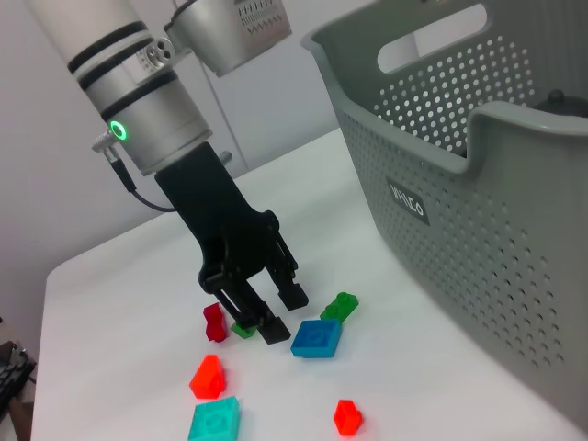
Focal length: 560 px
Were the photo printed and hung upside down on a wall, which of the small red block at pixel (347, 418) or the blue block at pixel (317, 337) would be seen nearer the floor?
the blue block

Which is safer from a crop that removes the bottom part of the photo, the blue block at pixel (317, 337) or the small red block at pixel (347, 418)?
the blue block

